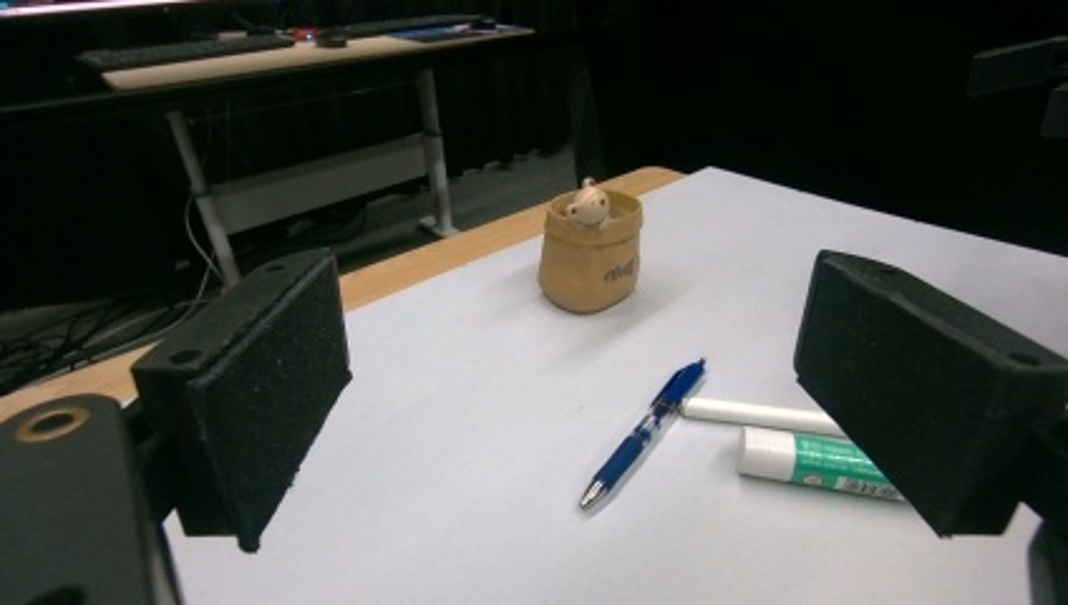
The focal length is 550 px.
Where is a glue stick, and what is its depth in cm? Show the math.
Location: (799, 460)
Edges: (817, 484), (825, 437)
Size in the image = sqrt((825 - 817)^2 + (484 - 437)^2) = 48 px
Real size: about 2.5 cm
Distance from the camera = focal length * real size / size in the image = 550 * 2.5 / 48 = 28.6 cm
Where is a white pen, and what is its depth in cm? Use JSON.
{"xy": [731, 412], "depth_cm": 33.9}
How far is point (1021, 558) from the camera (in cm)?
25.6
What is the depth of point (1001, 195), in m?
0.763
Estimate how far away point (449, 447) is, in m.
0.328
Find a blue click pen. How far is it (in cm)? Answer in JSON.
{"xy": [636, 444], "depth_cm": 31.2}
